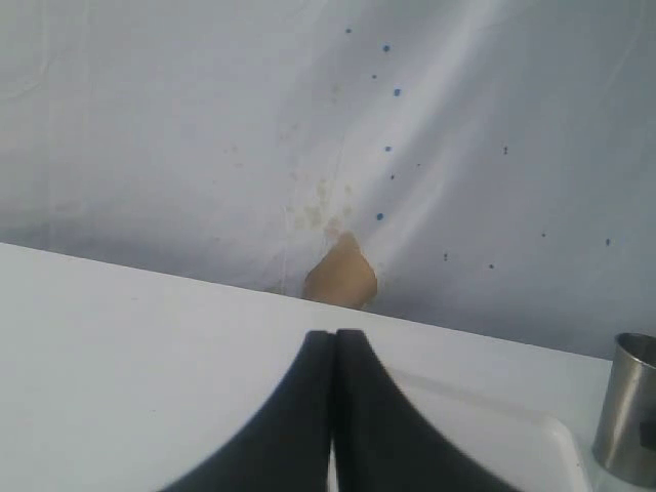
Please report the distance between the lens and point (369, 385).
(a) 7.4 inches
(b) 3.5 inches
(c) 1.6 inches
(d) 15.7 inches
(b)
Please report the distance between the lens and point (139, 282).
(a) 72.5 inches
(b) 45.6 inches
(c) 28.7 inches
(c)
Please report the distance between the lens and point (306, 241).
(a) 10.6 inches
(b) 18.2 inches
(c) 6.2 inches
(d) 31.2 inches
(d)
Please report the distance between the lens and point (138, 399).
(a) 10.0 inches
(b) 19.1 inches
(b)
